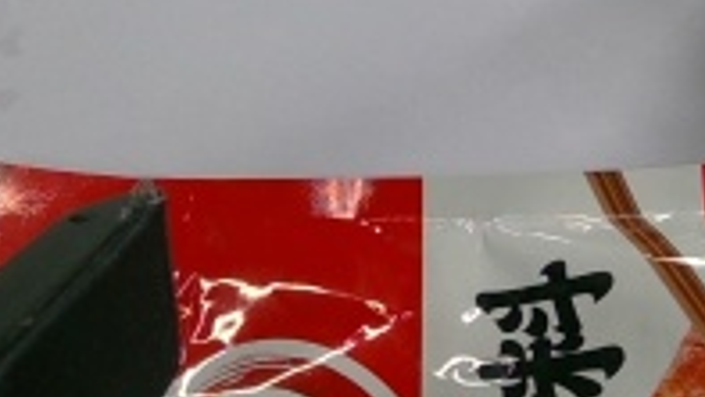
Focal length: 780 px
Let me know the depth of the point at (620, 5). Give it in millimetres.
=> 202 millimetres
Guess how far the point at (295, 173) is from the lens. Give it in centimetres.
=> 18.7 centimetres
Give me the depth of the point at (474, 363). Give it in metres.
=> 0.146 metres
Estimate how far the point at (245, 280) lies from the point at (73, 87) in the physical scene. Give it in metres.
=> 0.087 metres
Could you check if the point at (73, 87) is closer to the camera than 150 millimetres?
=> No
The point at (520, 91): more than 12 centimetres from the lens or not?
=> Yes
